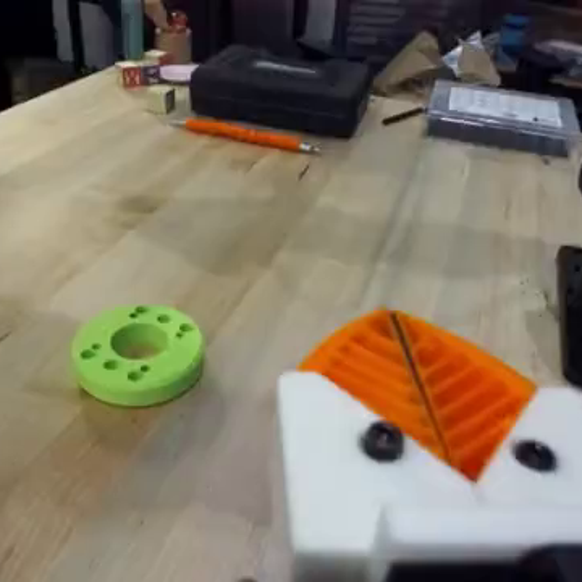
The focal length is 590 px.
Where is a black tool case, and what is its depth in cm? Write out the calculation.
Pixel: (254, 88)
Edge pixels: (191, 77), (365, 102)
Size in pixels = sqrt((365 - 191)^2 + (102 - 77)^2) = 176 px
Physical size ≈ 23.8 cm
Distance from the camera = focal length * physical size / size in pixels = 590 * 23.8 / 176 = 79.8 cm
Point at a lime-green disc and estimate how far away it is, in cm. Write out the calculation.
Pixel: (136, 353)
Edge pixels: (71, 356), (202, 356)
Size in pixels = 202 - 71 = 131 px
Physical size ≈ 8.5 cm
Distance from the camera = focal length * physical size / size in pixels = 590 * 8.5 / 131 = 38.3 cm
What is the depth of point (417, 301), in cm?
49.1
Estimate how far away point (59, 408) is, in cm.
37.3
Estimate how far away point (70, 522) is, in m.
0.309
